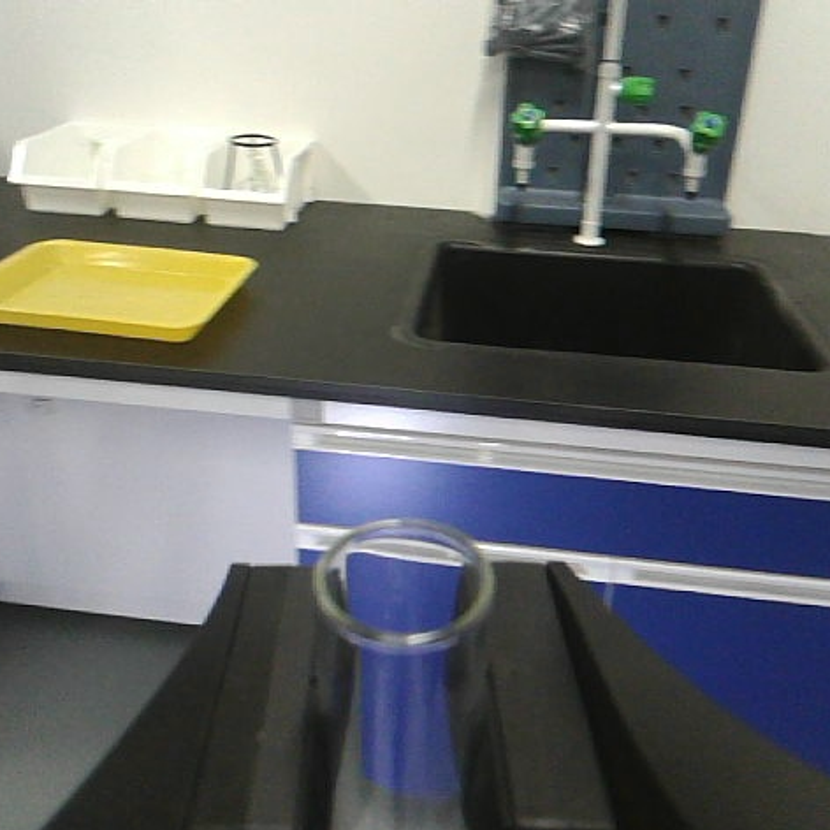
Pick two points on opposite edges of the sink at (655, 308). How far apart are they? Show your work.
Real size ≈ 52.1 cm
Opposite edges: (423, 292), (796, 319)
Size in the image = sqrt((796 - 423)^2 + (319 - 292)^2) = 374 px
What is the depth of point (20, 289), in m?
1.181
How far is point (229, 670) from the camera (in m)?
0.095
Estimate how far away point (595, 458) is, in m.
1.003
